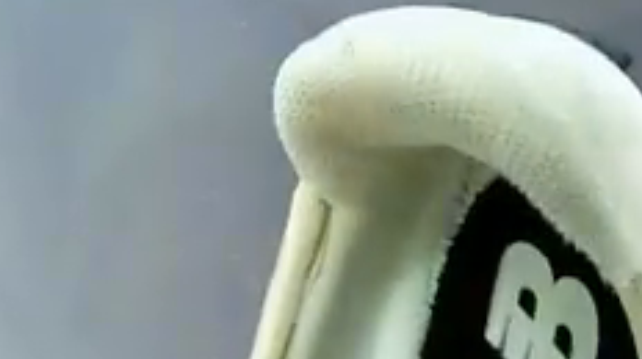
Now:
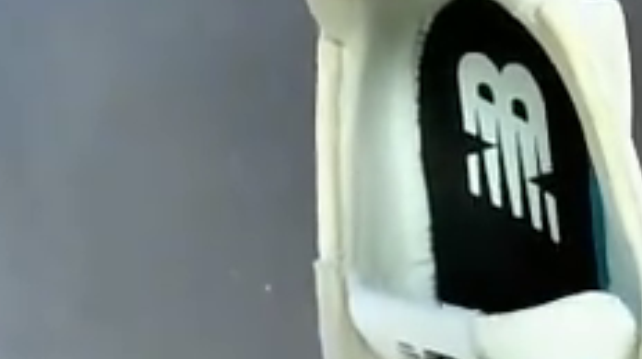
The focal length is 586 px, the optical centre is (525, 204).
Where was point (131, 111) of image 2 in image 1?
[183, 135]
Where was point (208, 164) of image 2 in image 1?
[235, 226]
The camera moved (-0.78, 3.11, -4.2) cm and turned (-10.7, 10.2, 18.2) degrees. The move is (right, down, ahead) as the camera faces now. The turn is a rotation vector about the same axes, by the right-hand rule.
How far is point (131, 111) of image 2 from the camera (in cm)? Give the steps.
In image 1: (183, 135)
Lens distortion: too large to triangulate
Depth by eye ≈ 23.7 cm
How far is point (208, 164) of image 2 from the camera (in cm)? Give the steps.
In image 1: (235, 226)
Lens distortion: too large to triangulate
Depth by eye ≈ 23.3 cm
